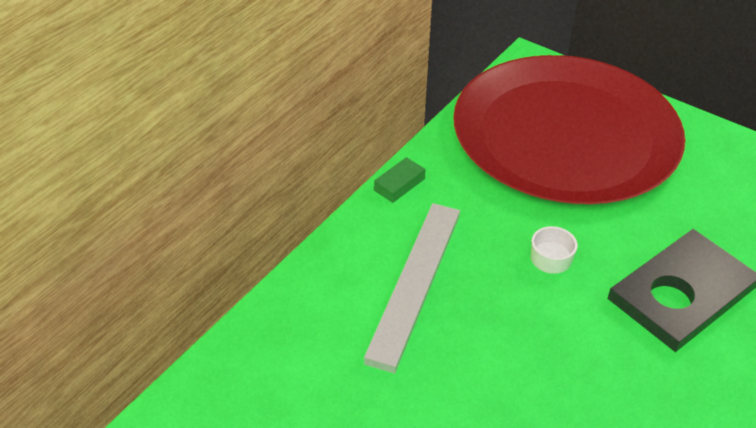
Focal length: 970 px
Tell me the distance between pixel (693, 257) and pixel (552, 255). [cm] 14.5 cm
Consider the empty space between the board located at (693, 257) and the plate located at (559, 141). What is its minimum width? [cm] 6.6 cm
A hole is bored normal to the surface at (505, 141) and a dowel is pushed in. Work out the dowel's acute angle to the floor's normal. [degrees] 0°
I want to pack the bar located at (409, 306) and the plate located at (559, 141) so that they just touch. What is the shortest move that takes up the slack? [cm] 6.0 cm
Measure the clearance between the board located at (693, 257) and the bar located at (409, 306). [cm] 17.4 cm
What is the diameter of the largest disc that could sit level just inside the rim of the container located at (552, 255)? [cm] 4.3 cm
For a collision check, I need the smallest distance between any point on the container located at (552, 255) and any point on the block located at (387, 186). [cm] 15.4 cm
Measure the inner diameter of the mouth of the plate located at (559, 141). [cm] 26.8 cm
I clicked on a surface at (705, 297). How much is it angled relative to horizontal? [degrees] 0°
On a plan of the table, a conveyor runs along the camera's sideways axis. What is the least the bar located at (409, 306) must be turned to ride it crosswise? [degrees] 19°
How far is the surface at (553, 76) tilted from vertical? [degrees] 69°
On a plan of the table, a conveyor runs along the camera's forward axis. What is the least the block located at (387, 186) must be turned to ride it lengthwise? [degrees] 42°
